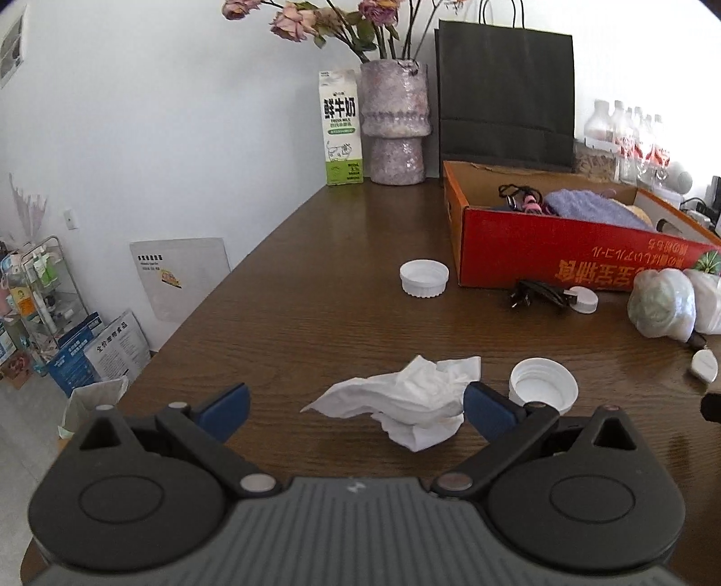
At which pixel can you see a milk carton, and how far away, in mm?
(339,129), 580 mm

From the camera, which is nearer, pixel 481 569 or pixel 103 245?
pixel 481 569

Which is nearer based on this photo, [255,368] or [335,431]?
[335,431]

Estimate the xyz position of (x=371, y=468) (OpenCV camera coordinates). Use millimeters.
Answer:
(6, 82, 151)

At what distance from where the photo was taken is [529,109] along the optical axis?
0.473m

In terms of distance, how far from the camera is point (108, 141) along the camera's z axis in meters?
0.771

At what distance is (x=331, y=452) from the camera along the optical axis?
161 millimetres

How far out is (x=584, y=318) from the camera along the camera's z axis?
0.231m

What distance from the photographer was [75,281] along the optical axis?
3.822 feet

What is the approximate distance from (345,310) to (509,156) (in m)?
0.472

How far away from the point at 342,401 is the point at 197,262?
0.944m

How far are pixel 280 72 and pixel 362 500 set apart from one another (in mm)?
809

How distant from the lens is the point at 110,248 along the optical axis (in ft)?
3.298

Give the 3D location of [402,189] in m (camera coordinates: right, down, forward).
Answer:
(0.079, -0.199, 0.574)

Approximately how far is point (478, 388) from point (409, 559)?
0.305ft

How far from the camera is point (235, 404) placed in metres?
0.124

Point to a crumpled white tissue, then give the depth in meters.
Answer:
[406,400], 0.137 meters

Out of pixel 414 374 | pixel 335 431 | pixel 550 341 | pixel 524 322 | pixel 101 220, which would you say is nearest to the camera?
pixel 414 374

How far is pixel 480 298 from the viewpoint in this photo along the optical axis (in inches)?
10.54
